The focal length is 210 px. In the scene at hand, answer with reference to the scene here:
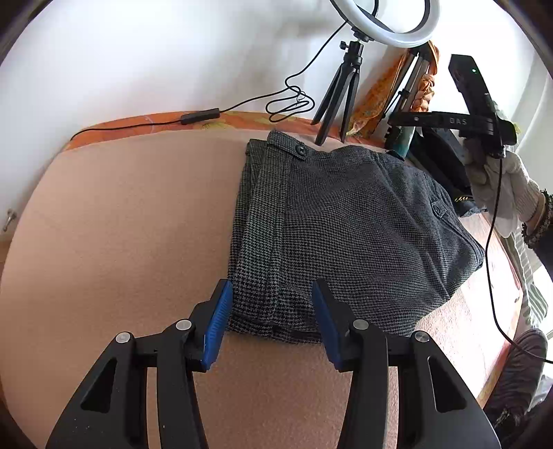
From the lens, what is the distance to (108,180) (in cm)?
20.0

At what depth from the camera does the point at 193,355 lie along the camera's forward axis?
6.5 cm

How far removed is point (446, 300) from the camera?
0.168 meters

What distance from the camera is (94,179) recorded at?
19.6 cm

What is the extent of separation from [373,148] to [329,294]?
1.398 feet

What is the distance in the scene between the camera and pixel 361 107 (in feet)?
1.353

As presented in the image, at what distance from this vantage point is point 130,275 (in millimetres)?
146

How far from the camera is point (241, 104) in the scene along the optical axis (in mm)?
369

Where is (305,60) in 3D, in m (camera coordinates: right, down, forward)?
(0.065, -0.330, 0.314)

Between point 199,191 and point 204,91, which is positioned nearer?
point 199,191

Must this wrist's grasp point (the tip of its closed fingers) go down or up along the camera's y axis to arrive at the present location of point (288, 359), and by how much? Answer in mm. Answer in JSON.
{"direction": "down", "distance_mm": 62}

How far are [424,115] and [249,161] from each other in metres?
0.249

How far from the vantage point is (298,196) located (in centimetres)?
21.7

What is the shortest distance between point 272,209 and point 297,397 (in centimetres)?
15.9

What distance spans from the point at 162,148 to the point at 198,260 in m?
0.185

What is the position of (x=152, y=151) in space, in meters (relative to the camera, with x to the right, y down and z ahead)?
(-0.165, -0.109, 0.247)

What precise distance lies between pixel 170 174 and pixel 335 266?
0.672ft

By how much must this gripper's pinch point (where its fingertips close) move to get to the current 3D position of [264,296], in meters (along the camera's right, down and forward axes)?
(-0.005, 0.010, 0.007)

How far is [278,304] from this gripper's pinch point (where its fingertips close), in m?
0.018

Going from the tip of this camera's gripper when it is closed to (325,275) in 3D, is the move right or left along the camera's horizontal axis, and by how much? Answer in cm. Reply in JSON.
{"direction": "right", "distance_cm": 4.2}

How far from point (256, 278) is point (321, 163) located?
19.3cm

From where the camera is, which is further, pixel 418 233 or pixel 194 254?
pixel 418 233

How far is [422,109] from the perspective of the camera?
330mm

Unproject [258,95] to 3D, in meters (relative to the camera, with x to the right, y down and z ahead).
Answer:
(-0.026, -0.268, 0.364)

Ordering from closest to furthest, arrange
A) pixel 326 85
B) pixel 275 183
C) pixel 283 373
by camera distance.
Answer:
pixel 283 373, pixel 275 183, pixel 326 85

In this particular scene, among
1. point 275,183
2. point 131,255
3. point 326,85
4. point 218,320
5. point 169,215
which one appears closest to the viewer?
point 218,320

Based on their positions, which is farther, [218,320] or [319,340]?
[319,340]
